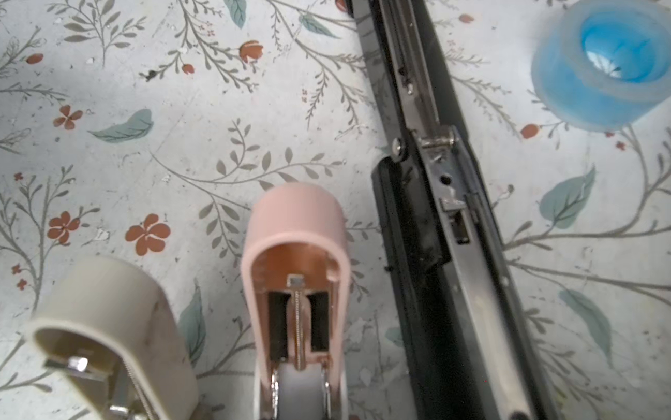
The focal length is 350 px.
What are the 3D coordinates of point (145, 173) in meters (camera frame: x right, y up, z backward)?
(-0.082, 0.014, -0.143)

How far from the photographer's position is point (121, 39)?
16.6 cm

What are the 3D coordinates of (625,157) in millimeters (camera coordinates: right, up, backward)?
(120, 19, -162)

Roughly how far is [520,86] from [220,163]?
138 millimetres

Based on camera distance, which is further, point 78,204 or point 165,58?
point 165,58

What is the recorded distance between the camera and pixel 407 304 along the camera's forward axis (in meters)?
0.125

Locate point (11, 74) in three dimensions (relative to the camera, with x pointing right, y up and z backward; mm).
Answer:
(-154, 60, -155)

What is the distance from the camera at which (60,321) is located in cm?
5.4

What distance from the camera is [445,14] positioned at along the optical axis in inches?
7.27

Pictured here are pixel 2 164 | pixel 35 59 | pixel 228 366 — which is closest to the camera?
pixel 228 366

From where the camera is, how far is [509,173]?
156 mm

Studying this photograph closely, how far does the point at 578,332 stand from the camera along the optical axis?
5.28 inches

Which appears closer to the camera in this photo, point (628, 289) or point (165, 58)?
point (628, 289)

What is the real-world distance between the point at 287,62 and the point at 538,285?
138mm

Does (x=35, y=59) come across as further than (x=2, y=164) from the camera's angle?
Yes

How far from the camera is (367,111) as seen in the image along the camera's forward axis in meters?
0.161

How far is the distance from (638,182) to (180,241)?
0.618ft

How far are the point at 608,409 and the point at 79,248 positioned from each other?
0.664 ft

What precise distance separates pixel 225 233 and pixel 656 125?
189 millimetres

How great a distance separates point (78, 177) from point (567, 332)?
0.201 metres

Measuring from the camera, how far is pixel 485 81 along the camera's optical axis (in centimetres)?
17.2

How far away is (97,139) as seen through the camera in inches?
5.77

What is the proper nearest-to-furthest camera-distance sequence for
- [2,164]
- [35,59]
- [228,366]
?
1. [228,366]
2. [2,164]
3. [35,59]
